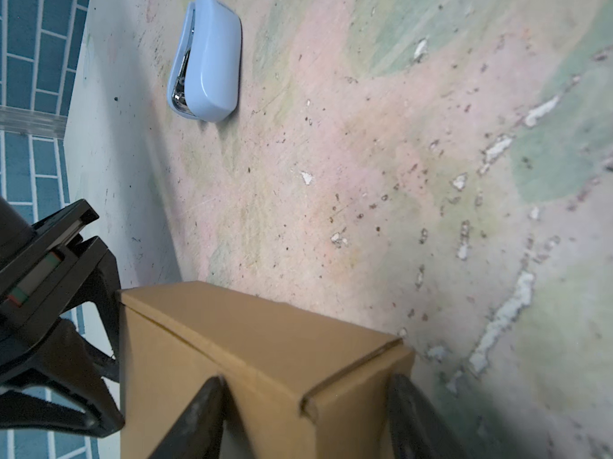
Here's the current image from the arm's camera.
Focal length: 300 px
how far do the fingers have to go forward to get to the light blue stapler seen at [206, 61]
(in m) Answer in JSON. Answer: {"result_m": 0.112}
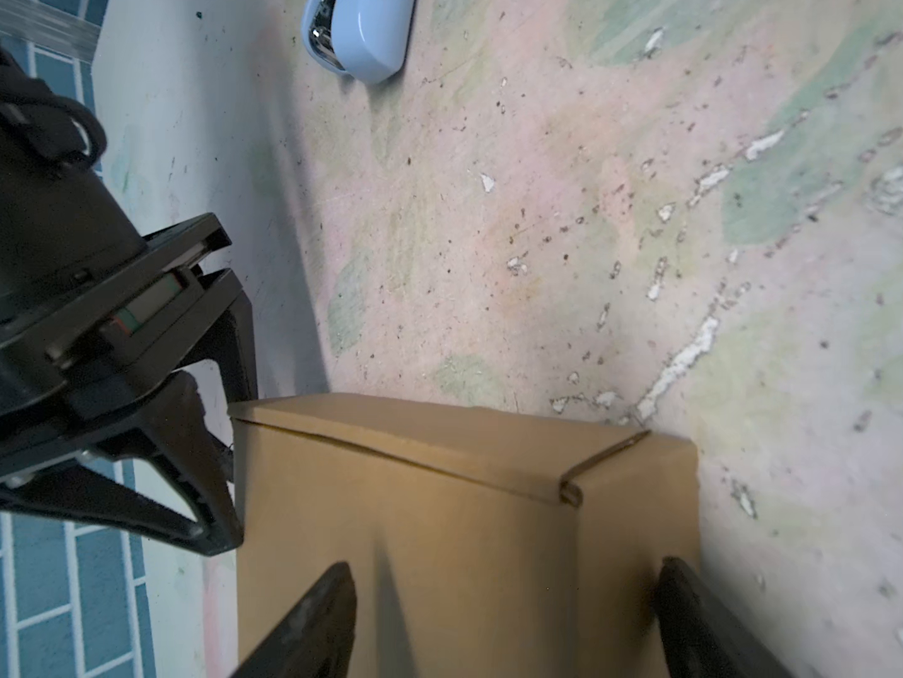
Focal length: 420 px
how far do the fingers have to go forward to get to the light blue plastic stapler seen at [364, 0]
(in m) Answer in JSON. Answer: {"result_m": 0.130}
